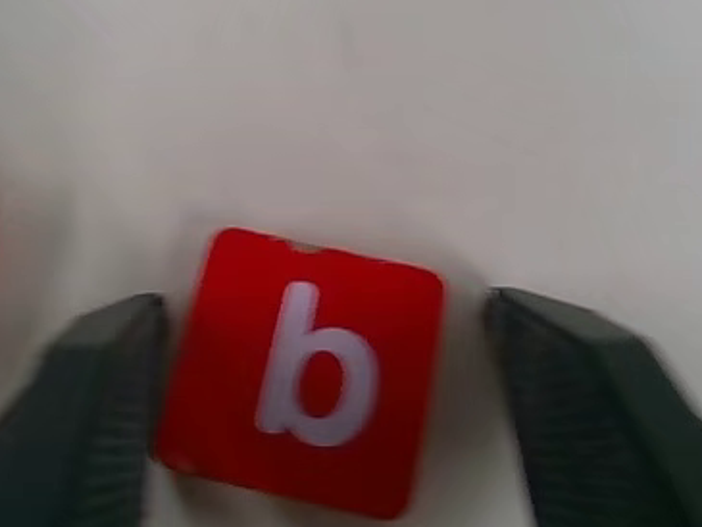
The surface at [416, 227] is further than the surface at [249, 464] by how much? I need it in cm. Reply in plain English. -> About 2.3 centimetres.
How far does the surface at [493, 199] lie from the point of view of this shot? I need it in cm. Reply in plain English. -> The camera is 11.9 centimetres from the surface at [493, 199].
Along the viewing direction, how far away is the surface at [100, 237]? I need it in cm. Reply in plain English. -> It's roughly 11.1 centimetres from the lens.
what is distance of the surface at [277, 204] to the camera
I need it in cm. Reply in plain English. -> 11.6 centimetres, roughly.
